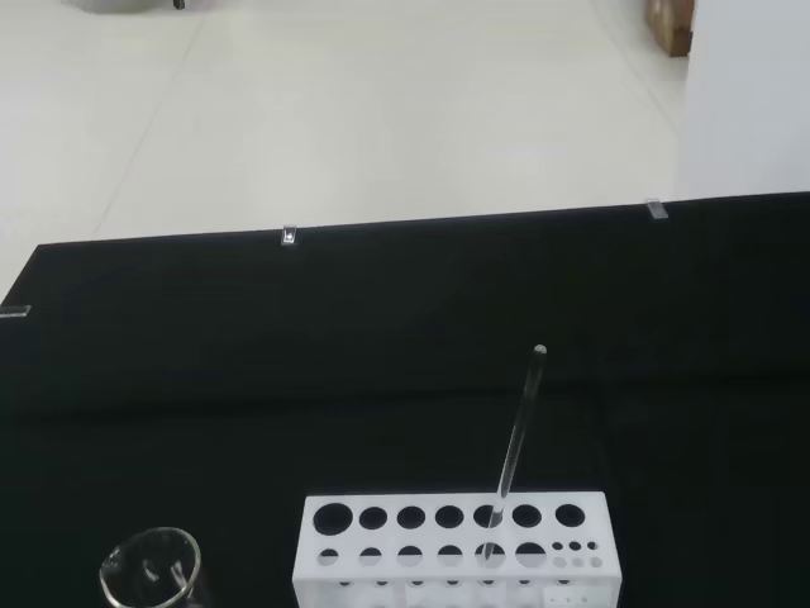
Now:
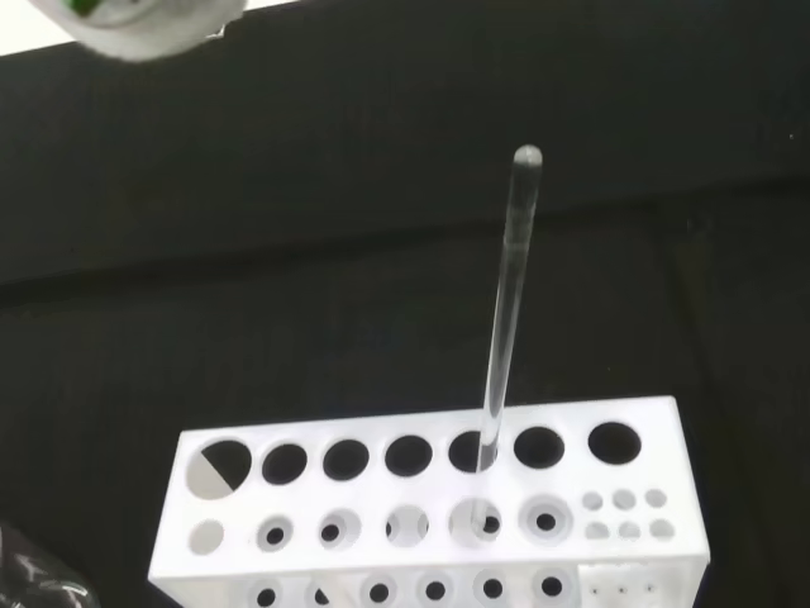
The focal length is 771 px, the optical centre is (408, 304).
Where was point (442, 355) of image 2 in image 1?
[455, 471]
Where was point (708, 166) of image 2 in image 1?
[629, 363]
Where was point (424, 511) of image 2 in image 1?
[459, 547]
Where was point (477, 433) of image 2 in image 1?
[491, 506]
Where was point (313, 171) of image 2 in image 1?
[363, 342]
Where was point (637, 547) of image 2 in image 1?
[581, 571]
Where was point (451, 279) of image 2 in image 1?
[460, 422]
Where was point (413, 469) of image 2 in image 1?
[452, 524]
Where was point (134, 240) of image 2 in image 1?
[235, 379]
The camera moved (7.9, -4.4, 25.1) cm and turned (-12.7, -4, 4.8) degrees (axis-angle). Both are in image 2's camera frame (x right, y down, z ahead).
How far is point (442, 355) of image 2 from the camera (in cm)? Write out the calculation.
In image 1: (455, 471)
Lens distortion: small
Without the rotation = (455, 471) rotated by (12.7, 4, -4.8) degrees = (514, 292)
Shift in x = 514 - 442 = 72 px
Pixels from centre = 514 - 408 = 106 px
Depth = (focal length * move right - pixels from centre * move ahead) / shift = (771 * 7.9 - 106 * 25.1) / 72 = (6090.9 - 2660.6) / 72 = 3430.3 / 72 = 47.6 cm
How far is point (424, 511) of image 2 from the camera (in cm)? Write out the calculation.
In image 1: (459, 547)
Lens distortion: small
Without the rotation = (459, 547) rotated by (12.7, 4, -4.8) degrees = (523, 363)
Shift in y = 363 - 511 = -148 px
Pixels from centre = 363 - 304 = 59 px
Depth = (focal length * move down - pixels from centre * move ahead) / shift = (771 * (-4.4) - 59 * 25.1) / (-148) = (-3392.4 - 1480.9) / (-148) = -4873.3 / (-148) = 32.9 cm
